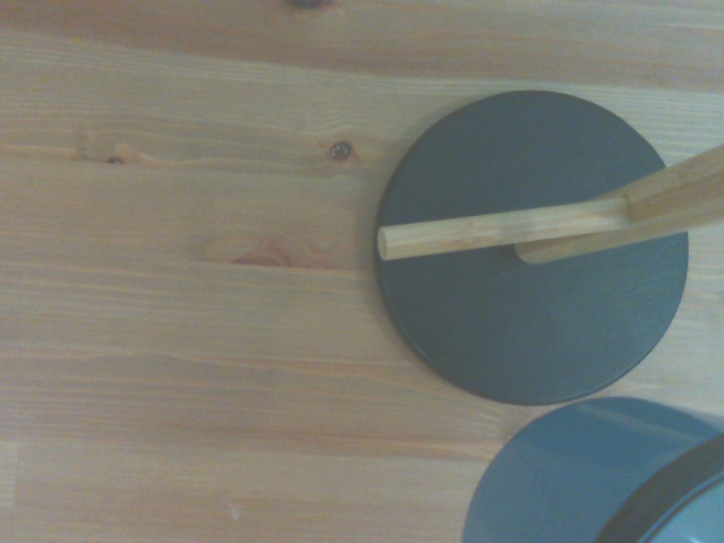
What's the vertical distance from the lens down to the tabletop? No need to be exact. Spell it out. Thirty-four centimetres.
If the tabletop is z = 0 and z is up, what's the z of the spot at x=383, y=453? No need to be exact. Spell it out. Zero centimetres.
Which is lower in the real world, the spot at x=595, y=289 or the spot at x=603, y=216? The spot at x=595, y=289.
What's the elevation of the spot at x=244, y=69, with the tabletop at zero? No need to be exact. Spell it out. Zero centimetres.
